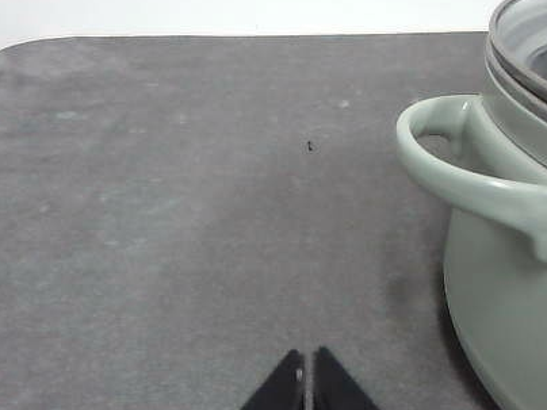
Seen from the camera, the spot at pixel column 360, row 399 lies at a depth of 102 millimeters.
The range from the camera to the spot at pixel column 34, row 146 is 501 millimeters.
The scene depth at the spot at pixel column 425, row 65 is 627 millimeters.
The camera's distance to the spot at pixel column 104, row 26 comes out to 738 millimeters.
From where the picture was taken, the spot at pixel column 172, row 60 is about 675 millimeters away.
